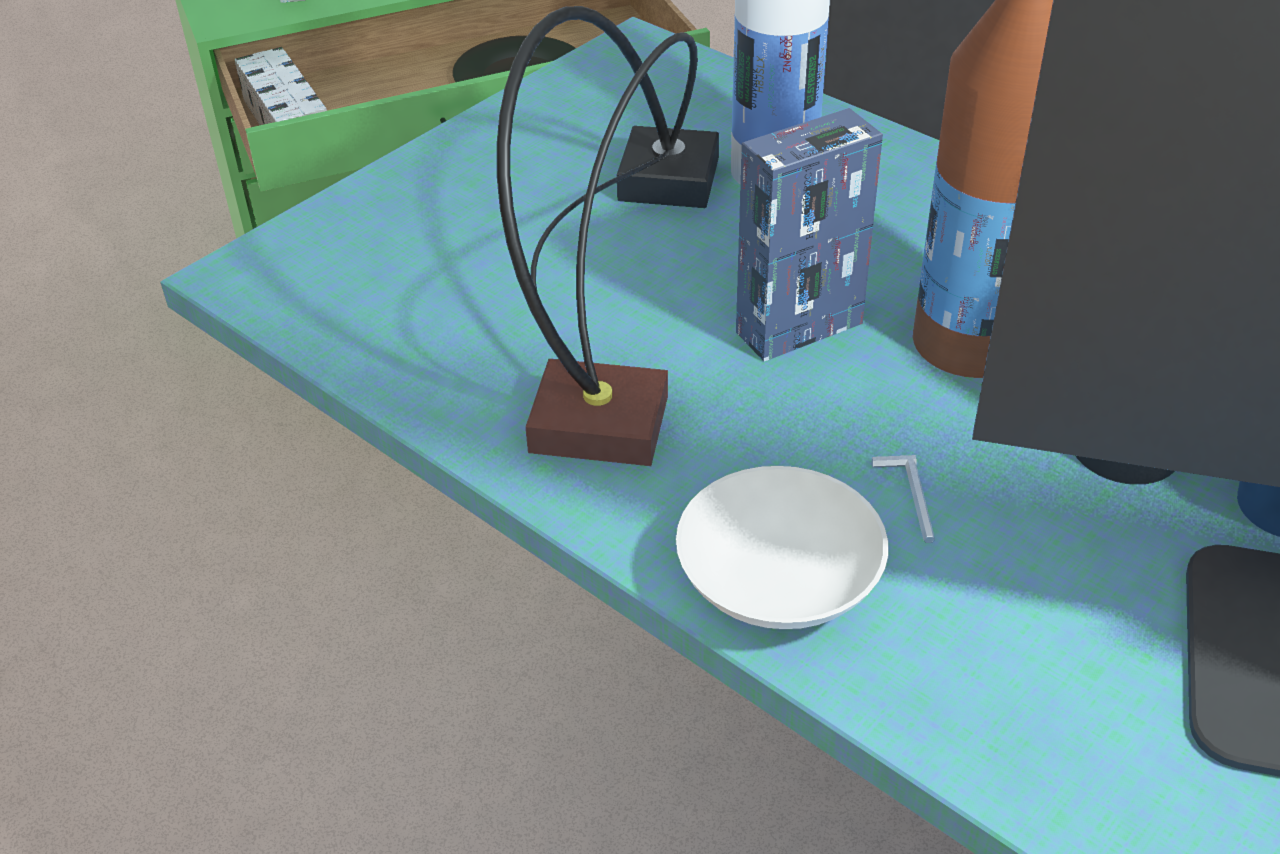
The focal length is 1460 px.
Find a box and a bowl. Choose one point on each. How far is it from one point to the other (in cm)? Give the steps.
Box: at (805, 231), depth ≈ 103.5 cm
Bowl: at (782, 546), depth ≈ 95.8 cm
Offset across the image ≈ 21.8 cm
Depth offset = 103.5 - 95.8 = 7.7 cm
Distance = √(offset across the image² + depth offset²) = √(21.8² + 7.7²) = 23.1 cm
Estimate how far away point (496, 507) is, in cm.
100.0
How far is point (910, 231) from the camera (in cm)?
121.8
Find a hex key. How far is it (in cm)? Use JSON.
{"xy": [914, 486], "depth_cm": 99.2}
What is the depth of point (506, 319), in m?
1.144
